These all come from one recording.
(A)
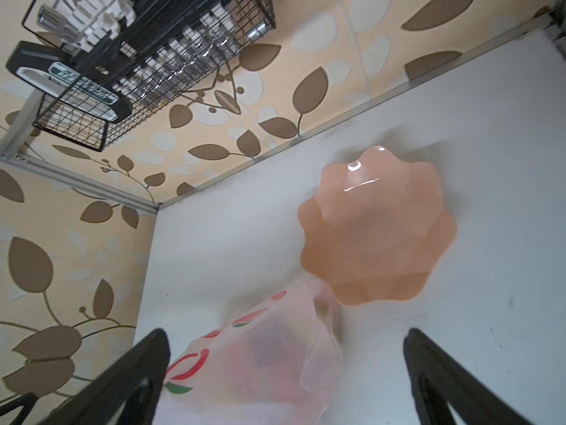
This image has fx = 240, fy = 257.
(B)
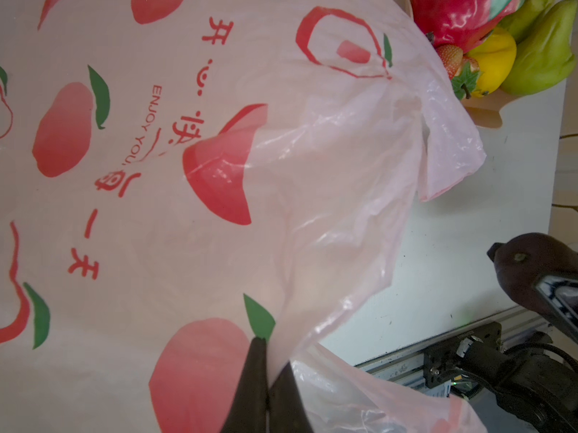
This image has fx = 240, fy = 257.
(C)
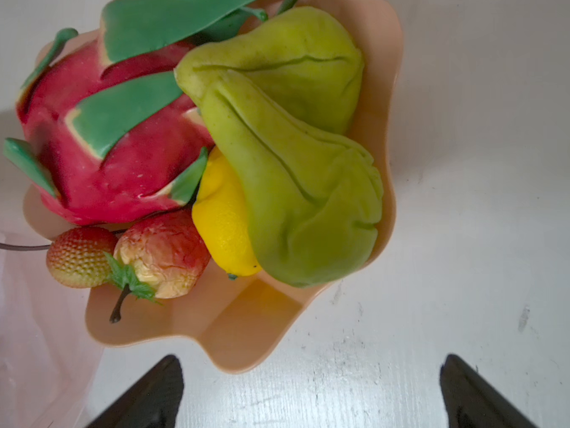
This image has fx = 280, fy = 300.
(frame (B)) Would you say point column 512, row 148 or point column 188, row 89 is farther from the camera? Point column 512, row 148.
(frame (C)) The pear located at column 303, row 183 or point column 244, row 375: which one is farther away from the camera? Point column 244, row 375.
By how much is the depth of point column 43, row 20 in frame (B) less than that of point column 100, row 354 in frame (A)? 60.5 centimetres.
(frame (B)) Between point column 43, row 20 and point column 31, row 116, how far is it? 5.6 centimetres.
